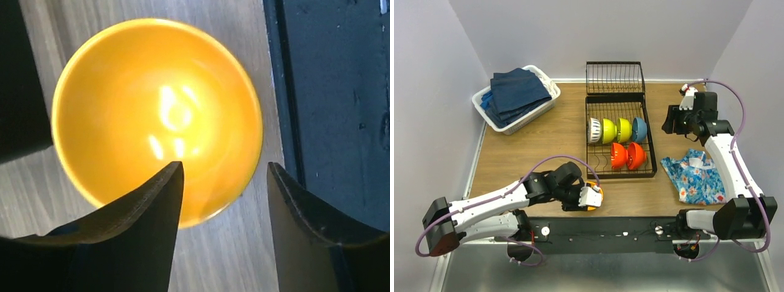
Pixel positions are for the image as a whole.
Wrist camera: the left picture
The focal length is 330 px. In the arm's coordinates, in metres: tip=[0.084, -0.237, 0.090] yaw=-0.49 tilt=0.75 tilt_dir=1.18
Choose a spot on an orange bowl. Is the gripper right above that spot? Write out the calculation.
Orange bowl: at (137, 109)
Going straight down, the gripper lands at: (233, 152)
Gap right in the image: about -0.059 m
Gap up in the image: about 0.024 m
Image right, in the arm's axes = (cos(yaw), sin(yaw)) = (cos(-0.49), sin(-0.49)) = (0.882, -0.471)
Image up, in the arm's axes = (-sin(yaw), cos(yaw)) = (0.471, 0.882)
Move = gap right * image right + gap up * image up = -0.059 * (0.882, -0.471) + 0.024 * (0.471, 0.882) = (-0.041, 0.049) m
New position = tip + move = (0.084, -0.237) + (-0.041, 0.049) = (0.043, -0.188) m
Distance to move = sqrt((-0.041)^2 + 0.049^2) = 0.064 m
Lined up (within 0.02 m)? 0.064 >= 0.02, so no
